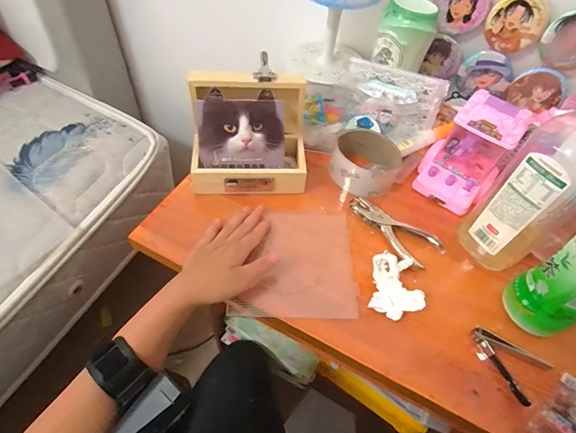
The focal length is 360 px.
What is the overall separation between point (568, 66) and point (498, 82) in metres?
0.08

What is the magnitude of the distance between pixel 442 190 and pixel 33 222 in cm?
68.7

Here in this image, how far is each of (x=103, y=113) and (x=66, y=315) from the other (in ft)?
1.44

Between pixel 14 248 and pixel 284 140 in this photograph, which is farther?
pixel 14 248

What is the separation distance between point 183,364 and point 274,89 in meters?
0.86

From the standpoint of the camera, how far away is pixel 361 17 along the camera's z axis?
57.0 cm

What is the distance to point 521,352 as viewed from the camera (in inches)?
14.72

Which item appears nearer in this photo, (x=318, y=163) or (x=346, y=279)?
(x=346, y=279)

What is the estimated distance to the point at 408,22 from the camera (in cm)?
45.8

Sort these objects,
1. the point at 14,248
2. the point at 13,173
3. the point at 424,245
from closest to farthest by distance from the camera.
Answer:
the point at 424,245
the point at 14,248
the point at 13,173

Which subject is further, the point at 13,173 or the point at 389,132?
the point at 13,173

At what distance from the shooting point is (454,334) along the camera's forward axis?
1.295 ft

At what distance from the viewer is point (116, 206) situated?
2.244ft

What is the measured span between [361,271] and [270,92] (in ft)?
0.80

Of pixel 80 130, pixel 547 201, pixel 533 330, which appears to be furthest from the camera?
pixel 80 130

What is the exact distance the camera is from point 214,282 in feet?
1.17

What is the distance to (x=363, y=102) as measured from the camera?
529mm

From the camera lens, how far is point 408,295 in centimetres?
38.9

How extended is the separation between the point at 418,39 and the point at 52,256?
657mm

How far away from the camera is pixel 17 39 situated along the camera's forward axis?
92.5 cm

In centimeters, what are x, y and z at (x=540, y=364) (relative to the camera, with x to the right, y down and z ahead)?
(26.2, 15.3, 36.9)

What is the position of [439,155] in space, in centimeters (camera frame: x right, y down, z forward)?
(21.1, -8.4, 49.6)

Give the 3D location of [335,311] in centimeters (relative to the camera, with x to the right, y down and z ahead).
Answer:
(5.2, 10.5, 39.1)
